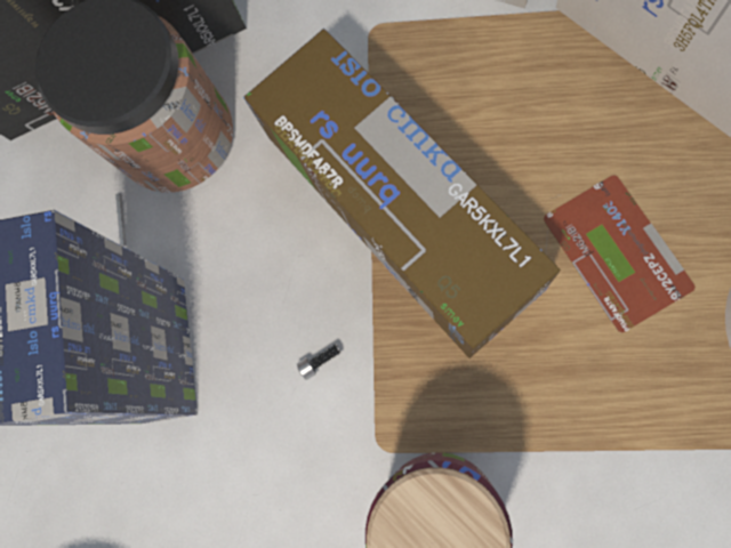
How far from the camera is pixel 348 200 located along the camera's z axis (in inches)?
16.23

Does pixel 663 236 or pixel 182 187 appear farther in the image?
pixel 182 187

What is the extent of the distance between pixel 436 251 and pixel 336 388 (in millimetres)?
117

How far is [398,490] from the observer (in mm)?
331

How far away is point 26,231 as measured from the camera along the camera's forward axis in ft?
1.063

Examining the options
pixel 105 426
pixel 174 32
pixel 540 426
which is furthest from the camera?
pixel 105 426

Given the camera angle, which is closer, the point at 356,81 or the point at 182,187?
the point at 356,81

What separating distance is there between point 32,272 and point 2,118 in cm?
22.1

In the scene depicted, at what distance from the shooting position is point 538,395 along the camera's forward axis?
44.7 cm

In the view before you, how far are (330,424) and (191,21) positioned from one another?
272 millimetres

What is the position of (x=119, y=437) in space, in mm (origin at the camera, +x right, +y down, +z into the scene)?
(-155, 103, 471)

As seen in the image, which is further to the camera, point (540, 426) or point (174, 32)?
point (540, 426)

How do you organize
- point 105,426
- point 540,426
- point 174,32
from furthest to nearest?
point 105,426 → point 540,426 → point 174,32

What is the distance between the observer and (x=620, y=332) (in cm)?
44.9

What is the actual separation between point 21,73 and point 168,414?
0.229 metres

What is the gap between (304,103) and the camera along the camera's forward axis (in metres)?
0.426

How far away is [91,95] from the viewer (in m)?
0.392

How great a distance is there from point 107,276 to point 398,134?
17.3 cm

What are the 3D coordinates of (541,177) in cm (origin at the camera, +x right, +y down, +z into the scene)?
(11.2, -6.1, 47.2)

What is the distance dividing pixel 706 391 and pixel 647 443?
4.7 centimetres

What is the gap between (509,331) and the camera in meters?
0.456

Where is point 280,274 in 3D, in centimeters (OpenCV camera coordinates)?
(-5.5, 0.0, 48.0)

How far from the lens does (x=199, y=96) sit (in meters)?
0.429
